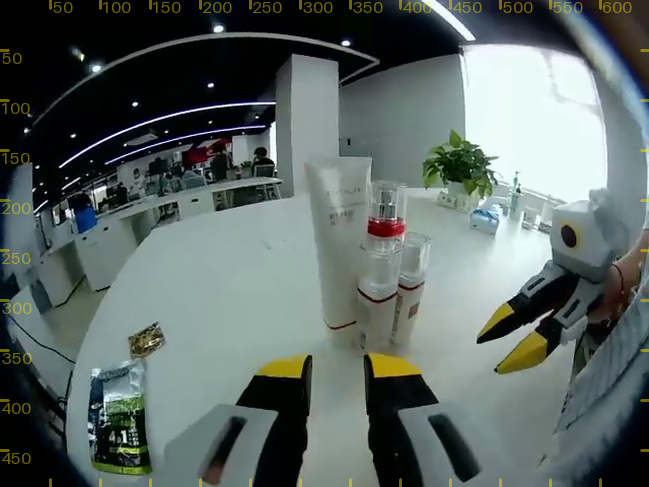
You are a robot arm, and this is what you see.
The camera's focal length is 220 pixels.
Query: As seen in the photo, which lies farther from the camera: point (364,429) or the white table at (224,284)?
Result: white table at (224,284)
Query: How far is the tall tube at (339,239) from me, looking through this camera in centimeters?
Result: 17.0
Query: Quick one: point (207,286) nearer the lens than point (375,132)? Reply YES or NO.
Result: YES
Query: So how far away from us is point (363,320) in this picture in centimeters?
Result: 18.6
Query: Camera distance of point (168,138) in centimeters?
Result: 356.5
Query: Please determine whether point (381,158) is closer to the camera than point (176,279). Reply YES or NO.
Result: NO
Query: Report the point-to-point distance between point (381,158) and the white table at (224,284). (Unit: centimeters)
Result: 301.0
